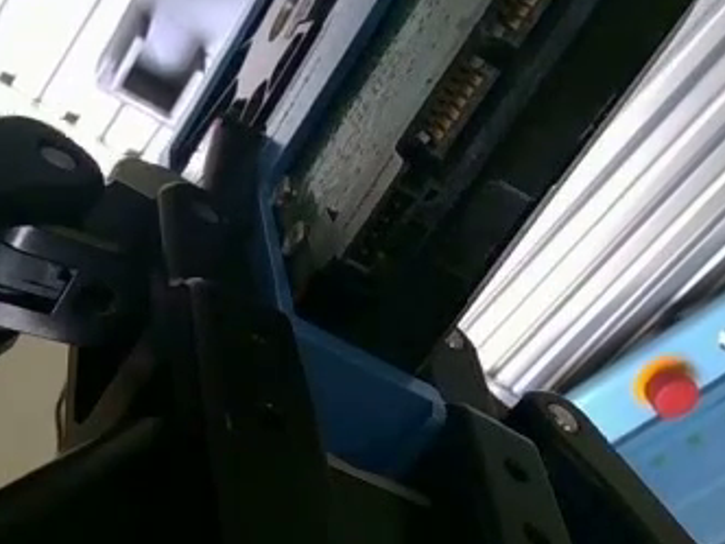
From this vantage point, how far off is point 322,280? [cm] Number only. 12.3
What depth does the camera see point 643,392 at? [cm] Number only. 56.1
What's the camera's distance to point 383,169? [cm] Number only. 12.1
